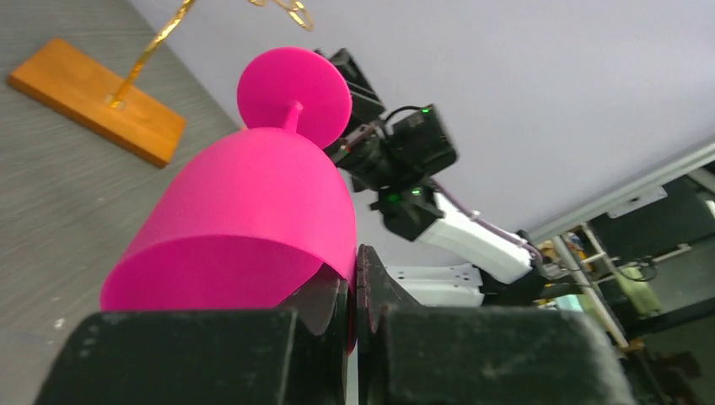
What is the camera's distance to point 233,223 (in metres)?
0.10

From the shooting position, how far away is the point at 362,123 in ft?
1.07

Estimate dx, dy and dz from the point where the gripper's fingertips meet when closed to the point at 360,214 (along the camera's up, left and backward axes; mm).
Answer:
(-9, -10, -743)

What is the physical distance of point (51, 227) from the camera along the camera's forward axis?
0.42m

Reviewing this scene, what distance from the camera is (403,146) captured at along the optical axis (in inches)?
15.62

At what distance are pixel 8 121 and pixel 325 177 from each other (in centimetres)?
53.8

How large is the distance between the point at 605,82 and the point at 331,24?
1.739 feet

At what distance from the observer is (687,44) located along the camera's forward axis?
62.1cm

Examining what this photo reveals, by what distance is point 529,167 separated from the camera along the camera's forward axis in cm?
76.1

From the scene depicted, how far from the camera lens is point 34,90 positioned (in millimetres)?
480

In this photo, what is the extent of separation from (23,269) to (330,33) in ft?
2.01

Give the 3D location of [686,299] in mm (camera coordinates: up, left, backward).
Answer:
(-804, -2742, -3003)

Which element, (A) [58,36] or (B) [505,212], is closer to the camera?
(A) [58,36]

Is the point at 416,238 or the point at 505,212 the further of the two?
the point at 505,212

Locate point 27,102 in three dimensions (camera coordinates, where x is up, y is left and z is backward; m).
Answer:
(0.135, 0.441, -0.481)

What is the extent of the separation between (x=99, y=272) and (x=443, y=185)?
64.1 cm

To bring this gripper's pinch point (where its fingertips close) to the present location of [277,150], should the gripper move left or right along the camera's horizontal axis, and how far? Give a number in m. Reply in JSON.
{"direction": "left", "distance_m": 0.025}

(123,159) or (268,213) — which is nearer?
(268,213)

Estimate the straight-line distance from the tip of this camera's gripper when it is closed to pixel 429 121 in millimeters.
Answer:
268

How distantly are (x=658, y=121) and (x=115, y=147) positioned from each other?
94.5cm

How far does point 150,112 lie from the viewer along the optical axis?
1.986 feet

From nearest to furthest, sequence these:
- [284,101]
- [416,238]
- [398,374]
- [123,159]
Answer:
[398,374] < [284,101] < [416,238] < [123,159]

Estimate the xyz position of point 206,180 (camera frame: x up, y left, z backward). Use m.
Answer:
(0.007, 0.047, -0.113)

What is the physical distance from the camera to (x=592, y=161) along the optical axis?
2.398 ft

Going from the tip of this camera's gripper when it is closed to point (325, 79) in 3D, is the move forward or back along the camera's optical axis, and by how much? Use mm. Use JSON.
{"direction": "forward", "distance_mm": 36}

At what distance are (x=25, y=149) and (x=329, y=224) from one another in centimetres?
52.9

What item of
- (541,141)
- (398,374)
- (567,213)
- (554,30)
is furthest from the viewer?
(567,213)
